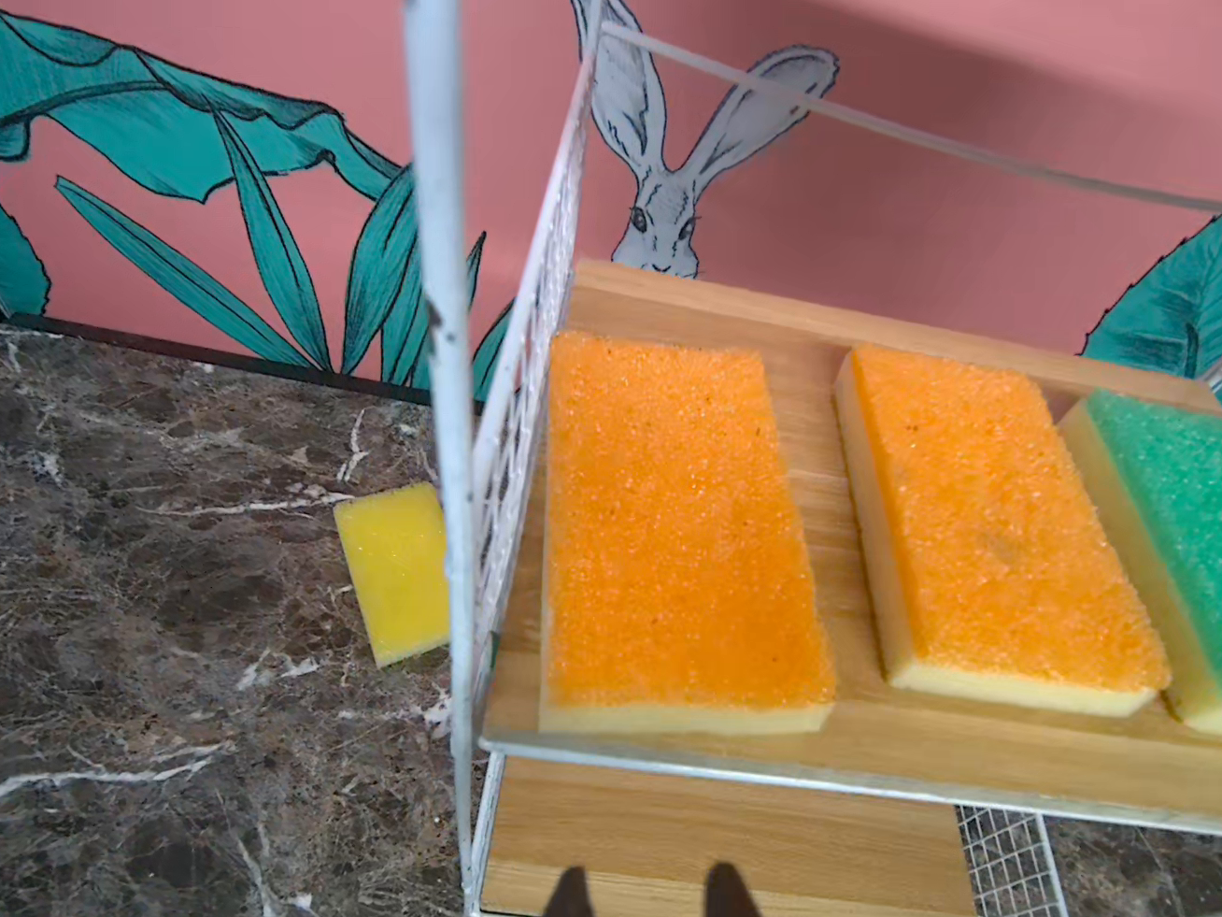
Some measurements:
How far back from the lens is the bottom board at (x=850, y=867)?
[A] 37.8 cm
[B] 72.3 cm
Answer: [A] 37.8 cm
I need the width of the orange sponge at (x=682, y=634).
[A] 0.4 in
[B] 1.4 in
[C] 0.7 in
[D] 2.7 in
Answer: [D] 2.7 in
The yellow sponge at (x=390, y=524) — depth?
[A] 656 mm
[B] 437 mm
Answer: [B] 437 mm
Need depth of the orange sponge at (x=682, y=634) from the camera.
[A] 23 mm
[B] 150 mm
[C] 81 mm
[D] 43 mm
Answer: [B] 150 mm
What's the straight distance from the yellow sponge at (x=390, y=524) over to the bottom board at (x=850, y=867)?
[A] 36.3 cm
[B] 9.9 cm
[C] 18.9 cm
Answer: [A] 36.3 cm
